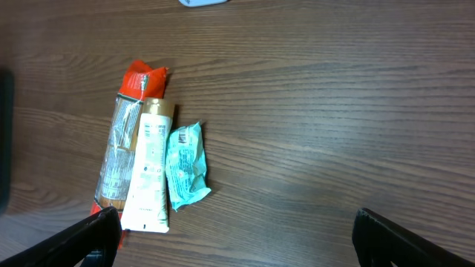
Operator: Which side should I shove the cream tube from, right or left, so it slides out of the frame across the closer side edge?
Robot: Right
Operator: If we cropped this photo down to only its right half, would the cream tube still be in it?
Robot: No
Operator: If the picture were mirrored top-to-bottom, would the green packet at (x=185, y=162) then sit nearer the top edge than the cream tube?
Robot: No
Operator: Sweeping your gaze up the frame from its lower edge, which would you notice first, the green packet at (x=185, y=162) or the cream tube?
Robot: The cream tube
